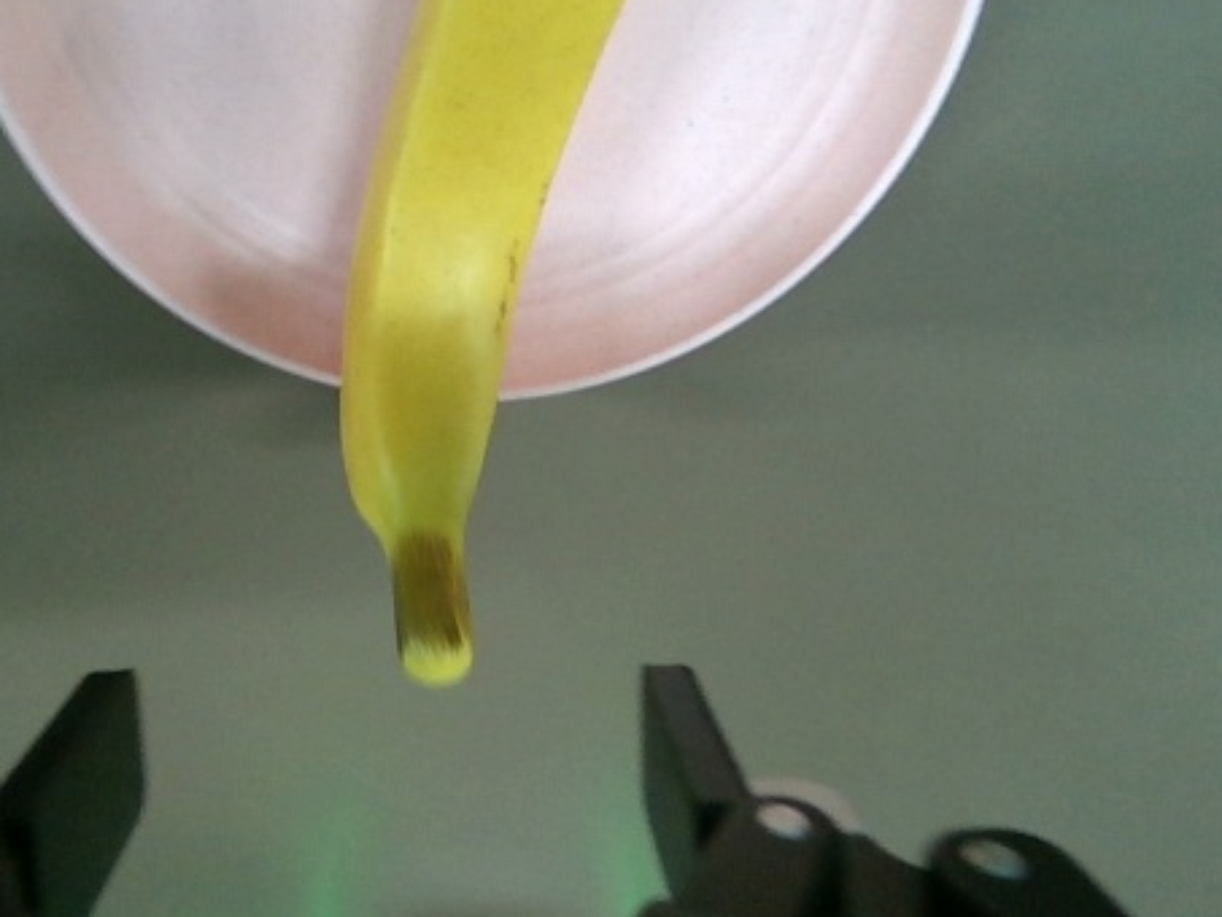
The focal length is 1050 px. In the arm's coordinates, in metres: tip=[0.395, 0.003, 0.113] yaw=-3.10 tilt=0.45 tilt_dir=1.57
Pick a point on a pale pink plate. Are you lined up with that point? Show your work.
Pale pink plate: at (128, 28)
Spot straight below the gripper: (404, 529)
Gap right in the picture ~ -0.059 m
Gap up in the picture ~ 0.075 m
Picture right, in the arm's axes = (cos(yaw), sin(yaw)) = (cos(-3.10), sin(-3.10)) = (-0.999, -0.042)
Picture up, in the arm's axes = (-sin(yaw), cos(yaw)) = (0.042, -0.999)
Move = gap right * picture right + gap up * picture up = -0.059 * (-0.999, -0.042) + 0.075 * (0.042, -0.999) = (0.062, -0.072) m
New position = tip + move = (0.395, 0.003) + (0.062, -0.072) = (0.457, -0.069) m
Length of the move = sqrt(0.062**2 + (-0.072)**2) = 0.095 m
Lined up (within 0.02 m)? 0.095 >= 0.02, so no
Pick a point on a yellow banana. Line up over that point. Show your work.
Yellow banana: at (519, 133)
Spot straight below the gripper: (404, 529)
Gap right in the picture ~ 0.022 m
Gap up in the picture ~ 0.063 m
Picture right, in the arm's axes = (cos(yaw), sin(yaw)) = (cos(-3.10), sin(-3.10)) = (-0.999, -0.042)
Picture up, in the arm's axes = (-sin(yaw), cos(yaw)) = (0.042, -0.999)
Move = gap right * picture right + gap up * picture up = 0.022 * (-0.999, -0.042) + 0.063 * (0.042, -0.999) = (-0.019, -0.064) m
New position = tip + move = (0.395, 0.003) + (-0.019, -0.064) = (0.376, -0.061) m
Length of the move = sqrt((-0.019)**2 + (-0.064)**2) = 0.067 m
Lined up to begin with (within 0.02 m)? 0.067 >= 0.02, so no
